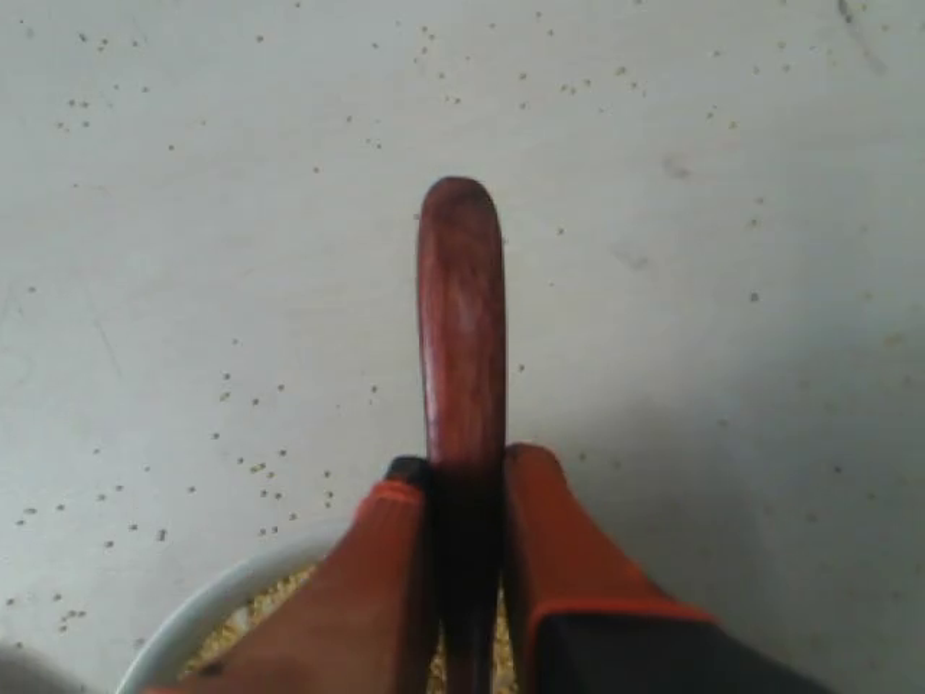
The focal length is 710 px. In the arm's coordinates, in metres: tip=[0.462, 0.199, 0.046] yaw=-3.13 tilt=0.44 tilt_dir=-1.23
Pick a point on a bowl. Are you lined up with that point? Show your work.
Bowl: at (181, 635)
Going straight down, the gripper lands at: (469, 518)
Error right in the image ≈ -0.061 m
Error up in the image ≈ -0.030 m
Image right, in the arm's axes = (cos(yaw), sin(yaw)) = (cos(-3.13), sin(-3.13)) = (-1.000, -0.012)
Image up, in the arm's axes = (-sin(yaw), cos(yaw)) = (0.012, -1.000)
Move = error right × image right + error up × image up = -0.061 × (-1.000, -0.012) + (-0.030) × (0.012, -1.000) = (0.061, 0.031) m
Goal = tip + move = (0.462, 0.199) + (0.061, 0.031) = (0.523, 0.230) m
Distance to move = √(0.061² + 0.031²) = 0.068 m
Lined up (within 0.02 m)? 0.068 ≥ 0.02, so no
